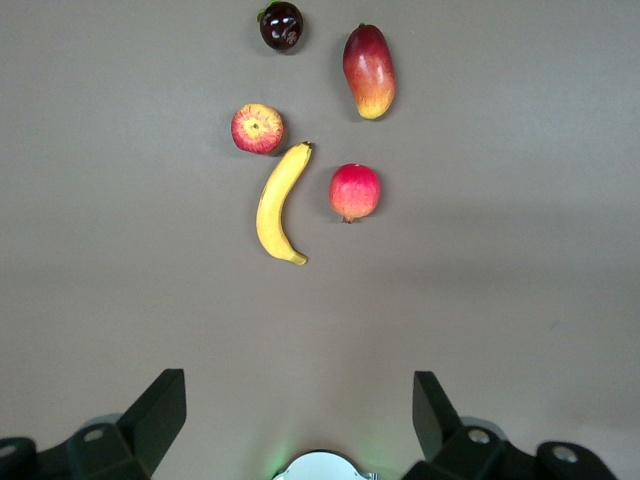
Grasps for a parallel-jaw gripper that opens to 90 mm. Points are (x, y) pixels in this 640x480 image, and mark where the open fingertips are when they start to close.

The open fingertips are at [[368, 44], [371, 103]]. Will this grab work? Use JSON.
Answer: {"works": false, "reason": "too_narrow"}

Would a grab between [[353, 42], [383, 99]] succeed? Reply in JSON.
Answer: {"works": false, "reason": "too_narrow"}

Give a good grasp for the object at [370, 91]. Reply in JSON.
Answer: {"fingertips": [[340, 84], [398, 60]]}

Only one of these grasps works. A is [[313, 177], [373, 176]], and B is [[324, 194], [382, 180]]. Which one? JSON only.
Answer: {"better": "B", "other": "slips"}

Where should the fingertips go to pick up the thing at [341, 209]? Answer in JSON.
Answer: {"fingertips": [[323, 194], [384, 194]]}

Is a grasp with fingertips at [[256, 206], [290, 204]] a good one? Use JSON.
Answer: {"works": true}

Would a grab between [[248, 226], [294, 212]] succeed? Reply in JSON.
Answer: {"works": true}

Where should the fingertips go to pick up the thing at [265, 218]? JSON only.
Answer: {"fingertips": [[255, 202], [292, 205]]}

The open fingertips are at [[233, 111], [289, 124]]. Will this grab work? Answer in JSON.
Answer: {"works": true}

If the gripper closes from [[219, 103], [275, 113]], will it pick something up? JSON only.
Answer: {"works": false, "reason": "finger_hits_object"}

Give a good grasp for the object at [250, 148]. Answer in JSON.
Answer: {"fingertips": [[251, 159], [267, 99]]}

